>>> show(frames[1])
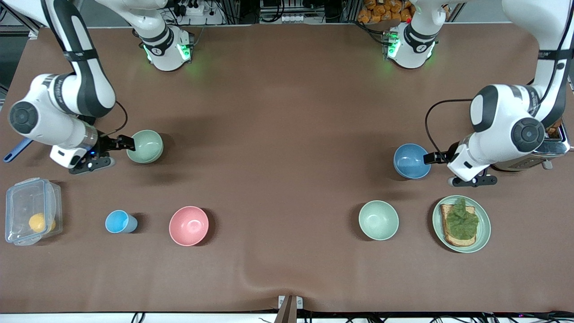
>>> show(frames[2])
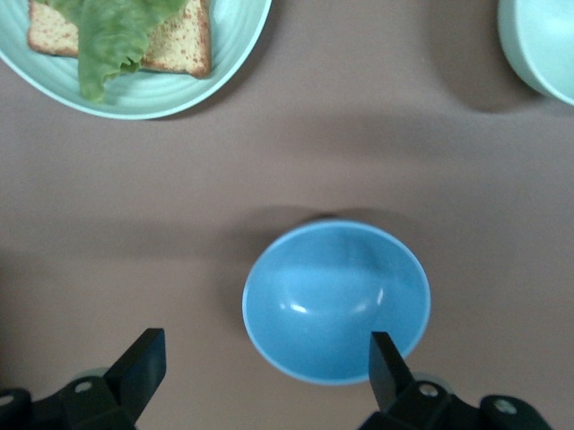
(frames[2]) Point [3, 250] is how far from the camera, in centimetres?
29.5 cm
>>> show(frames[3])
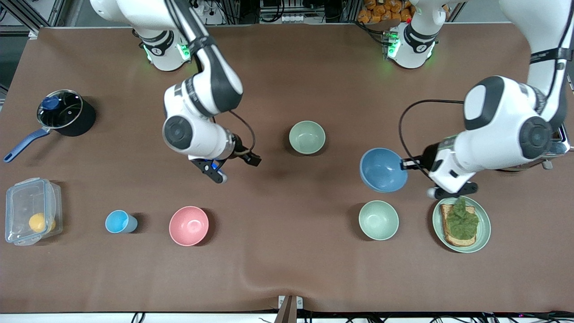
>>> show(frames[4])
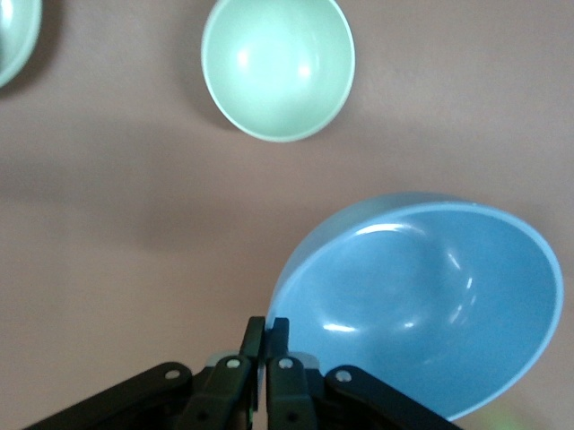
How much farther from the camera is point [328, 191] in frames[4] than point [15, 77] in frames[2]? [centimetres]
16.5 cm
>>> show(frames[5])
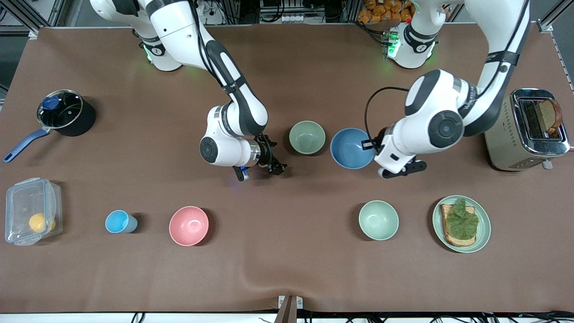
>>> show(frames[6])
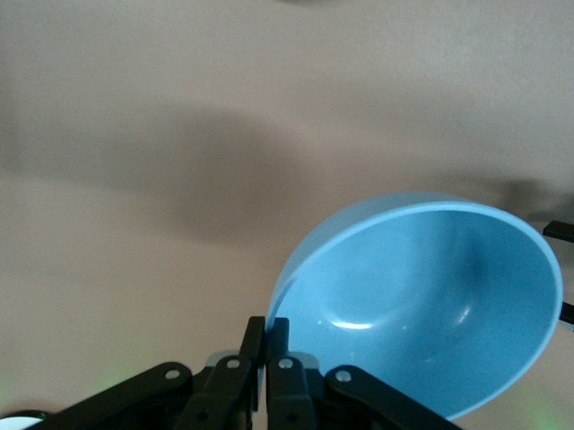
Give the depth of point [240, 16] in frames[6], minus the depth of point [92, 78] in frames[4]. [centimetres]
-4.6 cm
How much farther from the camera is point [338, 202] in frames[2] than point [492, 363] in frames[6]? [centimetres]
10.6 cm
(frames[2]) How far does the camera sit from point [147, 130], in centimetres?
26.3 cm
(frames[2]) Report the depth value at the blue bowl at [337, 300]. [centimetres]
30.3 cm
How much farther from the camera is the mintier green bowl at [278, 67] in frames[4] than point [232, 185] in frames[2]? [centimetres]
6.9 cm
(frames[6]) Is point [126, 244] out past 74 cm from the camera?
nope
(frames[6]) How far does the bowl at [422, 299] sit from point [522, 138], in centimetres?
23.6 cm
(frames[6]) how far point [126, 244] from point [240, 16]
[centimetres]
25.4 cm
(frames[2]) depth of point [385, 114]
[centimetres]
25.9 cm
